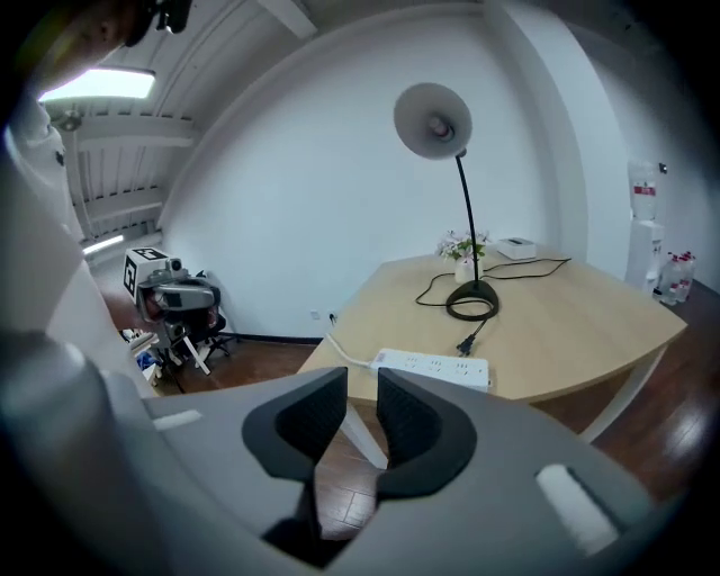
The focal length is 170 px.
depth difference (the surface at <277, 178> farther than the surface at <387, 333>): 28.9 inches
camera-to-strip at <433, 368> distance: 9.8 inches
closer to camera (the surface at <485, 273> vs the surface at <387, 260>): the surface at <485, 273>
shallower of the surface at <218, 173> and the surface at <336, 172>: the surface at <336, 172>
estimated 3D distance, the surface at <387, 260> to the strip at <433, 368>: 37.4 inches
the surface at <234, 152> z-depth: 45.6 inches
